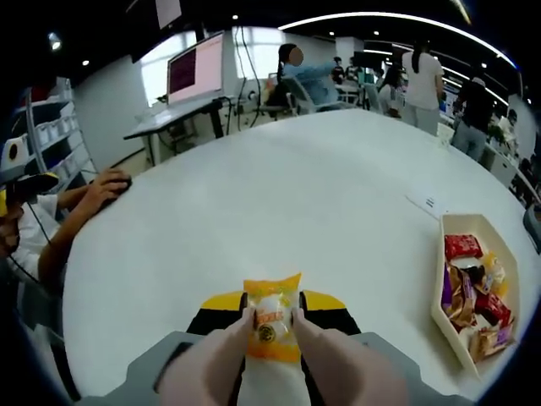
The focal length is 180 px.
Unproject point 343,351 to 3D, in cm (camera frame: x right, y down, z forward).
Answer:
(2.4, 4.9, 4.4)

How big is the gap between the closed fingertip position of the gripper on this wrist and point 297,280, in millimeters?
8

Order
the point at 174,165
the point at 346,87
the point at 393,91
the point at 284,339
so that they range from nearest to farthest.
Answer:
the point at 284,339
the point at 174,165
the point at 393,91
the point at 346,87

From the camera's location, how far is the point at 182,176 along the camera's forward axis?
1.022 ft

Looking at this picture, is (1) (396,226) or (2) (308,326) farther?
(1) (396,226)

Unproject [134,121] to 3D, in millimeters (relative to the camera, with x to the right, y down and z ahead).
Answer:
(-3146, -2002, 2771)

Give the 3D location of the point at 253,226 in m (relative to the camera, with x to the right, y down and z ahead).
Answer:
(-0.023, 0.019, 0.201)

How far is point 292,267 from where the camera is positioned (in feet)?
0.517

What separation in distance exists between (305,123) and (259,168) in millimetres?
297

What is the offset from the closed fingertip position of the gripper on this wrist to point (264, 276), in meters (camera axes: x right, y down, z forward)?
(-0.020, 0.005, 0.026)

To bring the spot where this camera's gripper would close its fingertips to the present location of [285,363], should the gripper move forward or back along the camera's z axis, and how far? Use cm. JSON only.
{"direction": "back", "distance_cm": 3.8}

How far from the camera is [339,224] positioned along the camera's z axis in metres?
0.191

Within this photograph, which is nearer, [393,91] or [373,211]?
[373,211]

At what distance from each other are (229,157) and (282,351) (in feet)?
1.107

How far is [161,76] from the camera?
8.437 ft

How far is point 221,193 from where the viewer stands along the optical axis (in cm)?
25.5

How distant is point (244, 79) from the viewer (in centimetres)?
314.1

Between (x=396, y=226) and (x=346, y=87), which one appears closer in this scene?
(x=396, y=226)

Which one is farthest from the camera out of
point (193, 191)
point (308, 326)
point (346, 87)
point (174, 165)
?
point (346, 87)

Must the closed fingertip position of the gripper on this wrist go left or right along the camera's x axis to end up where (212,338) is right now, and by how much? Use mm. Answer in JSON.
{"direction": "left", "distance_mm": 33}

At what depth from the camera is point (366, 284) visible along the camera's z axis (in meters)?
0.135

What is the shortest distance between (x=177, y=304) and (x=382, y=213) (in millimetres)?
250

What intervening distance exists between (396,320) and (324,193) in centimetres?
18.0

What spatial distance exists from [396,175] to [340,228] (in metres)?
0.180

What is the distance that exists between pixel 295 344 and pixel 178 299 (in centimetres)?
11.3

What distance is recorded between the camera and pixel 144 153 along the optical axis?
3.070 m

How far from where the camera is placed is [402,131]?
1.534 feet
